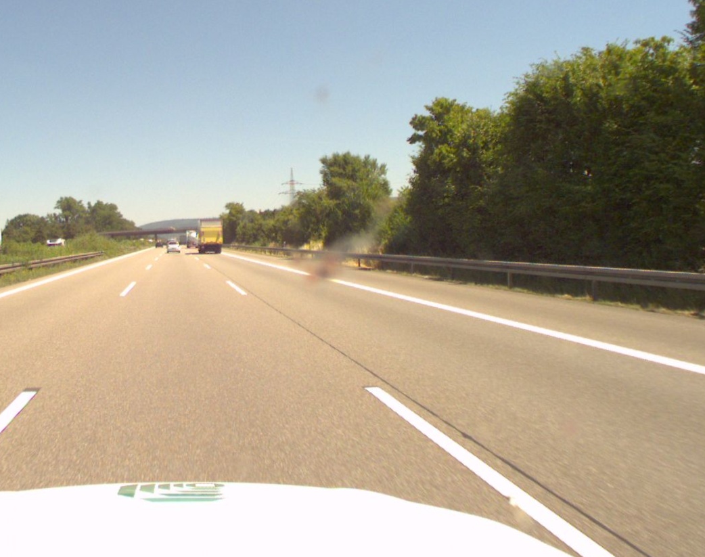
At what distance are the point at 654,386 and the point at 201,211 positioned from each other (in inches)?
2682

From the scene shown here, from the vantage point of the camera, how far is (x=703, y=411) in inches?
263

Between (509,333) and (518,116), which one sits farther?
(518,116)

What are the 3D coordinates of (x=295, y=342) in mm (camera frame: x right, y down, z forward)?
(-929, 933, 9891)

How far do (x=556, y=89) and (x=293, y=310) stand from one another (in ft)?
44.6

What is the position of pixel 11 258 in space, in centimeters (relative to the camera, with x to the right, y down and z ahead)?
(-1369, -71, 2403)

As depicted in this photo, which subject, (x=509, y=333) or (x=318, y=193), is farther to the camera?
(x=318, y=193)

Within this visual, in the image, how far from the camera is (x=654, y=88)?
21236mm

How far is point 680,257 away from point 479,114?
42.2ft

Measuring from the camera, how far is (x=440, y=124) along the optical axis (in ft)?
109

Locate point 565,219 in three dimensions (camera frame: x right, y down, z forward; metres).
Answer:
(6.25, -1.92, 23.56)

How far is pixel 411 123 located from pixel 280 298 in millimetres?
18556

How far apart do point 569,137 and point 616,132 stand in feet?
6.63

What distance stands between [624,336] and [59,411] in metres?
8.41

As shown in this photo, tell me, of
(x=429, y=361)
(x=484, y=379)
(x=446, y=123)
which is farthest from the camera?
(x=446, y=123)

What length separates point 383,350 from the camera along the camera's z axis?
30.6 ft

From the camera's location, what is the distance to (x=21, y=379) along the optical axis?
21.8 ft

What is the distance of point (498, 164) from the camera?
29.2 meters

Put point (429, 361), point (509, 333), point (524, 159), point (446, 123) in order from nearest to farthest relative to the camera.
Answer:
point (429, 361) < point (509, 333) < point (524, 159) < point (446, 123)

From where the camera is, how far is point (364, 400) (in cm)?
652

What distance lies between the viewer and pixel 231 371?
762cm

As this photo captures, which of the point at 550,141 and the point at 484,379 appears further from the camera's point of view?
the point at 550,141

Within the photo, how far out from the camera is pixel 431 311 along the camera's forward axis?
565 inches
